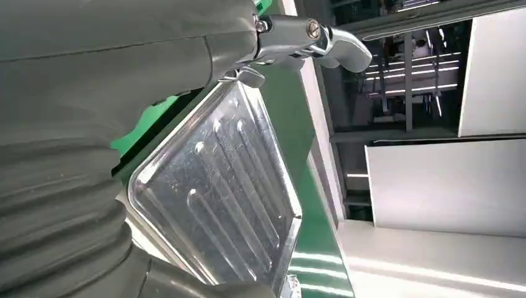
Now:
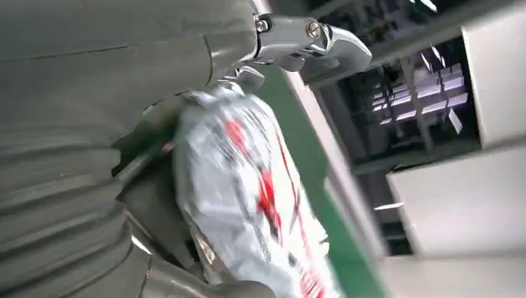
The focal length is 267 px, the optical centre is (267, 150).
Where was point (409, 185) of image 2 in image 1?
[381, 160]
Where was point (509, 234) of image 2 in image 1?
[455, 215]
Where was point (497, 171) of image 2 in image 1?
[462, 159]
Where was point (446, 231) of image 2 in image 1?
[404, 205]
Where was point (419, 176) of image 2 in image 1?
[393, 152]
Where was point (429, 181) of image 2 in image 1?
[401, 159]
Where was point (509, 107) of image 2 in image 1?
[491, 103]
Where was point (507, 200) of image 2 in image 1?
[463, 187]
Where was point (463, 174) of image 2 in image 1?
[432, 157]
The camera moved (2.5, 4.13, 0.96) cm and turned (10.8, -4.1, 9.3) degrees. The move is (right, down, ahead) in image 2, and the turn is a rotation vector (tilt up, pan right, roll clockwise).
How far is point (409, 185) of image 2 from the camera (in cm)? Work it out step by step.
In image 1: (381, 160)
Lens distortion: small
Without the rotation = (381, 160) rotated by (-10.8, 4.1, -9.3) degrees = (411, 191)
Disparity in y = 191 − 185 = 6 px, too small to triangulate
Estimated depth ≈ 229.7 cm
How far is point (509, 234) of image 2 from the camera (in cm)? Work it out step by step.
In image 1: (455, 215)
Lens distortion: small
Without the rotation = (455, 215) rotated by (-10.8, 4.1, -9.3) degrees = (511, 239)
Disparity in y = 239 − 234 = 5 px, too small to triangulate
Estimated depth ≈ 209.1 cm
